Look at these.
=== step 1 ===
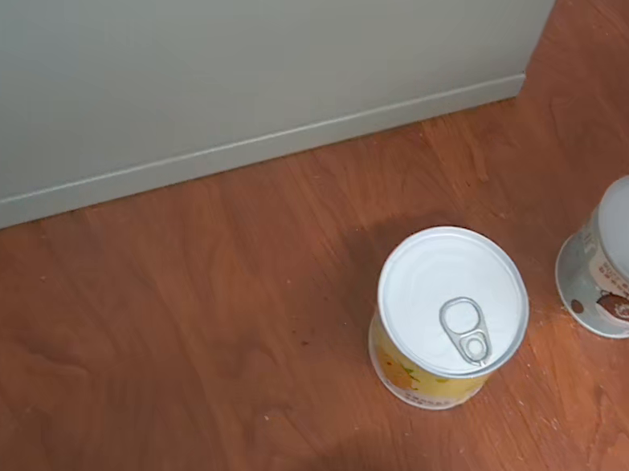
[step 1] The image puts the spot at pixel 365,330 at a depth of 31.4 centimeters.
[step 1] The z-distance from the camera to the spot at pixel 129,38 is 27.3 centimeters.
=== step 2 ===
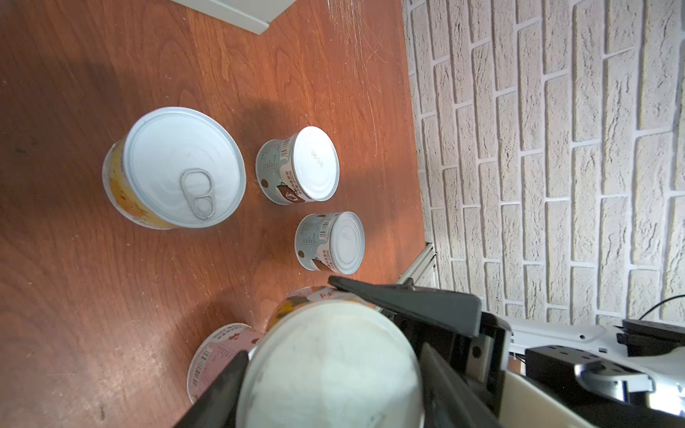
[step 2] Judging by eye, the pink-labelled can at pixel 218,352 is 20.6 centimeters from the camera.
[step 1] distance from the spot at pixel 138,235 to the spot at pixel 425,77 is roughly 19.0 centimeters
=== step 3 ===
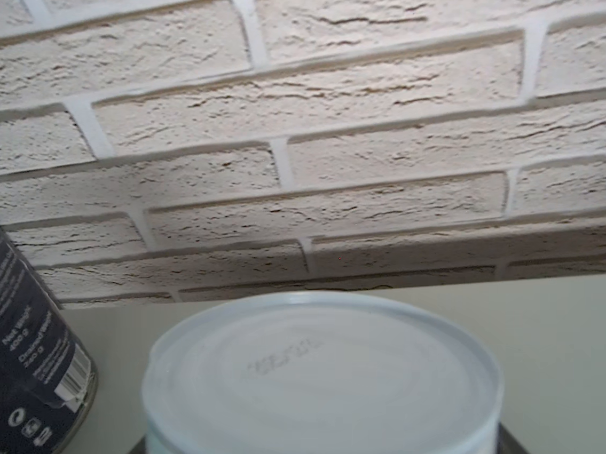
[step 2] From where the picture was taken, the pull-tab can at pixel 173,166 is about 15.6 centimeters away.
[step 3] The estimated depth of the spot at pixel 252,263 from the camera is 35.6 centimeters.
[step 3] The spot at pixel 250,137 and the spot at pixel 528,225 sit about 24.1 centimeters from each other.
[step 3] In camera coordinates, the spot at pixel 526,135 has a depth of 25.1 centimeters.
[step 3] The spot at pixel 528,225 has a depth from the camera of 29.5 centimeters.
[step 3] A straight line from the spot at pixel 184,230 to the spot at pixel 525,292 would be 27.8 centimeters long.
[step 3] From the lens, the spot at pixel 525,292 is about 16.7 centimeters away.
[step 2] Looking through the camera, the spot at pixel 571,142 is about 54.3 centimeters away.
